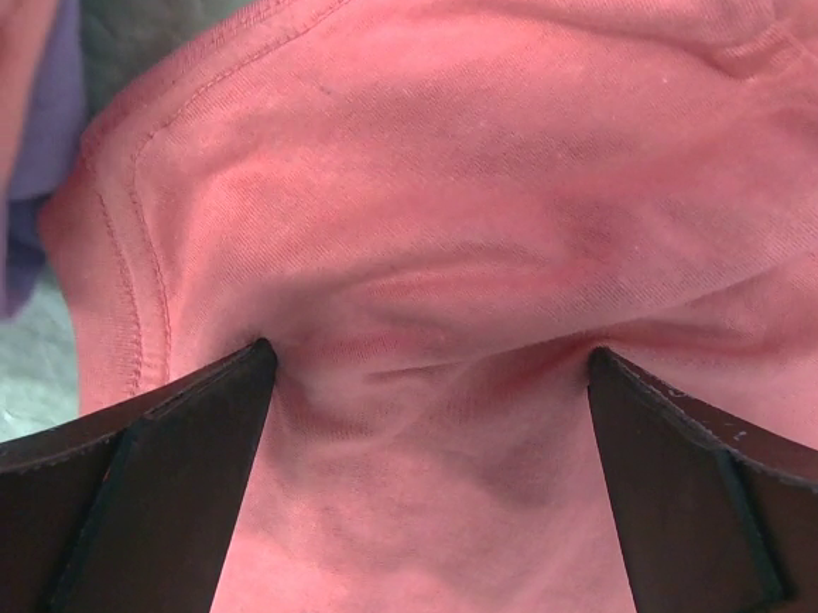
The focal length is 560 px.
**Question:** Within 2 cm, is the end effector aimed at the cloth near (466, 205)?
**Answer:** No

**Question:** The cloth near (466, 205) — how far ahead of the fingertips along the approach axis, in centimeters? No need to be exact. Number only.
**Answer:** 2

